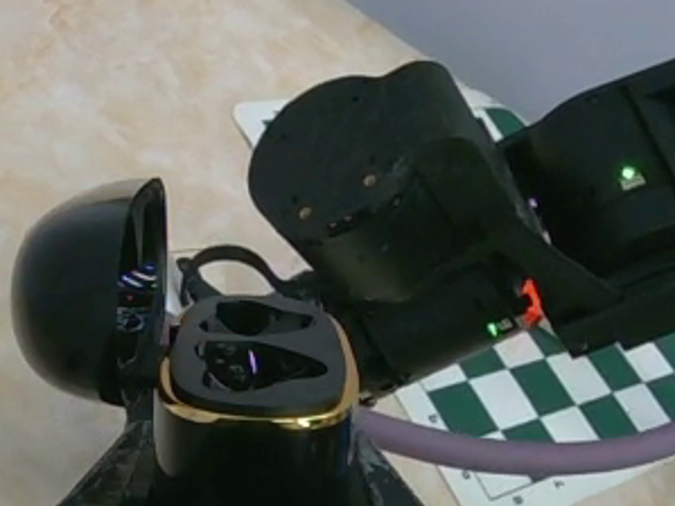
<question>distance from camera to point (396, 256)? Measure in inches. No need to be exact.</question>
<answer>13 inches.</answer>
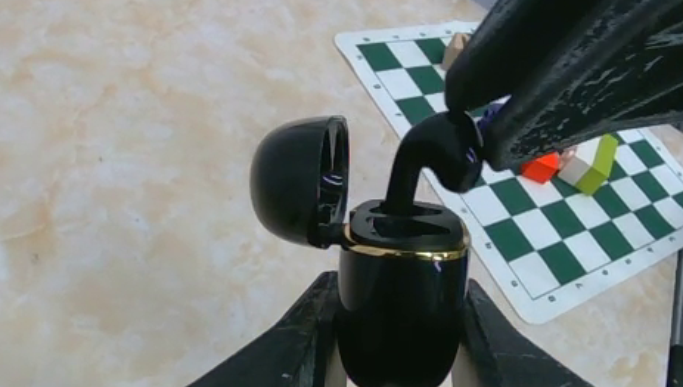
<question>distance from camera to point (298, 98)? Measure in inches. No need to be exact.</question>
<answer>22 inches.</answer>
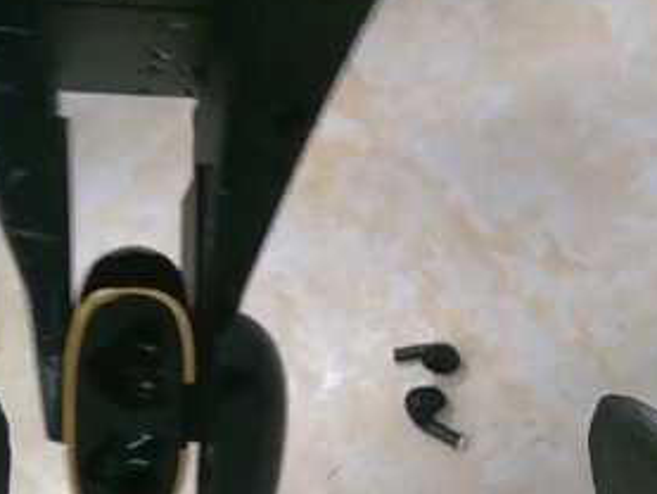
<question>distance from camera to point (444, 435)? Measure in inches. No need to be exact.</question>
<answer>17 inches.</answer>
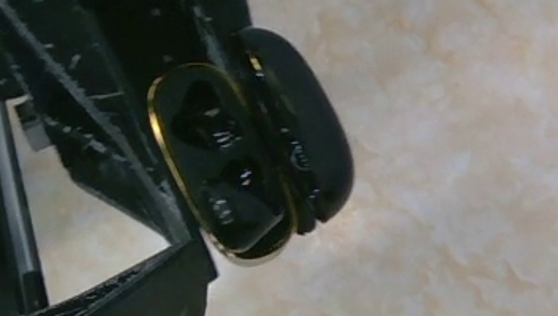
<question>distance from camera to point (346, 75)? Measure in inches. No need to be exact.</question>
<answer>22 inches.</answer>
